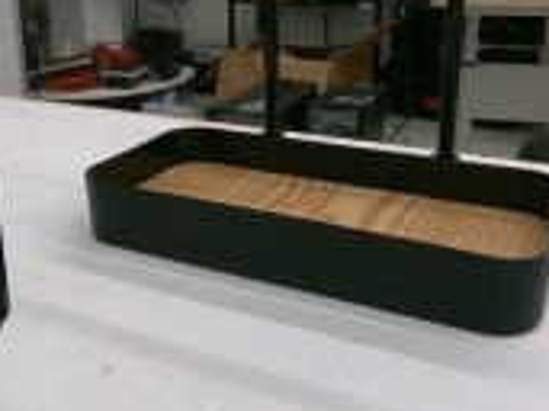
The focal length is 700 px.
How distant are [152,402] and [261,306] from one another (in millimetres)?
65

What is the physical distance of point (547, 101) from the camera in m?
1.797

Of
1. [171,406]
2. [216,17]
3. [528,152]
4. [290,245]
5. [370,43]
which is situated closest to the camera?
[171,406]

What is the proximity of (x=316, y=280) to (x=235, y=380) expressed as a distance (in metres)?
0.062

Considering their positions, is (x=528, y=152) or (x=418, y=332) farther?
(x=528, y=152)

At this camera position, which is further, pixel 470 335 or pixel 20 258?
pixel 20 258

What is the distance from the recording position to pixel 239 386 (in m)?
0.218

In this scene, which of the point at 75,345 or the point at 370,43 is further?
the point at 370,43

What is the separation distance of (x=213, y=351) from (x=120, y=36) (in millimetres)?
3253

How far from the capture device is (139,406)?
20.8 cm

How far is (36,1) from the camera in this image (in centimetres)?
308.2

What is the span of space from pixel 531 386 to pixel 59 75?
297.4 centimetres

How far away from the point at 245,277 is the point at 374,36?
252.0cm

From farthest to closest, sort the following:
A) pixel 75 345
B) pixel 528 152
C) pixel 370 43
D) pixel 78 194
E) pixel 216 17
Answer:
pixel 216 17
pixel 370 43
pixel 528 152
pixel 78 194
pixel 75 345

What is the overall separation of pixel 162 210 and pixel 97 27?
3.073m

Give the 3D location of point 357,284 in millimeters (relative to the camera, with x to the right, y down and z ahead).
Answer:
(30, 29, 263)

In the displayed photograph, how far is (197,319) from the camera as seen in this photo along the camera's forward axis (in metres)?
0.254

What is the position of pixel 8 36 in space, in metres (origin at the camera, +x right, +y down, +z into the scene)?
(-0.982, -0.620, 2.459)

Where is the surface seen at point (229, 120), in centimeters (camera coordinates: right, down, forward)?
(-11.4, -20.9, 170.1)

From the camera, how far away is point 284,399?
213mm

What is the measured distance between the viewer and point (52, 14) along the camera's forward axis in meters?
3.130

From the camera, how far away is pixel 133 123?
0.503 metres

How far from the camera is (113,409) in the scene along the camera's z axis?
207mm
